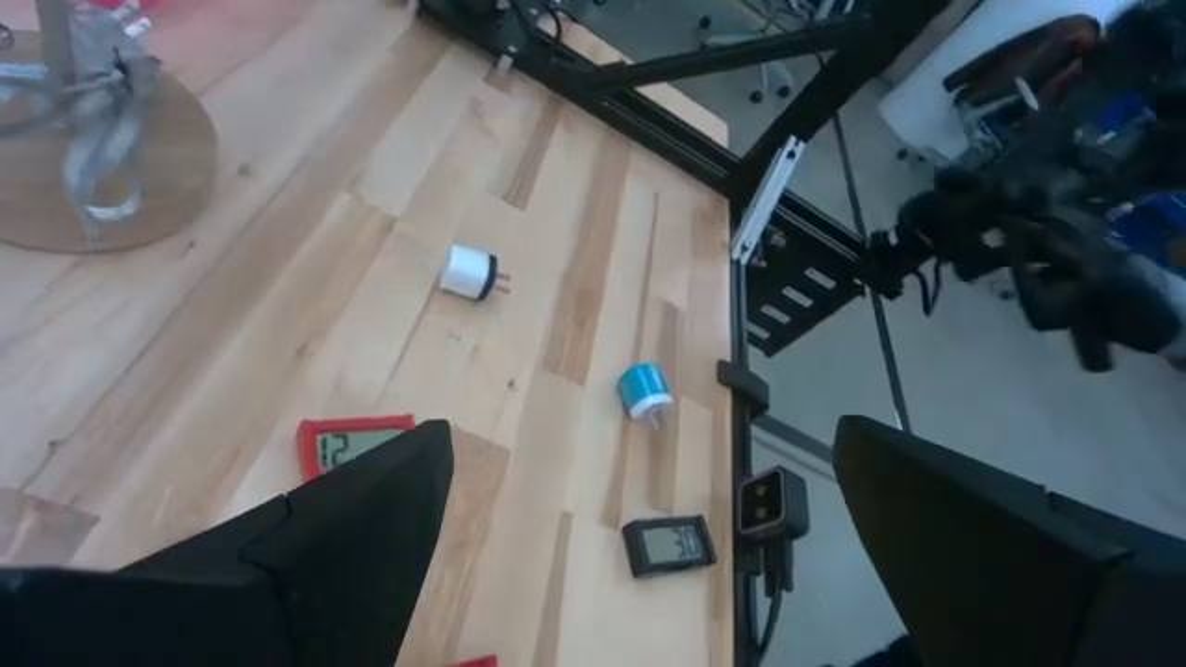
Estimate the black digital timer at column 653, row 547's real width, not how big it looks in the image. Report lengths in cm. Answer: 3.5 cm
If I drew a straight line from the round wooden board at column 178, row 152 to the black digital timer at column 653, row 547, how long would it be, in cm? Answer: 38.5 cm
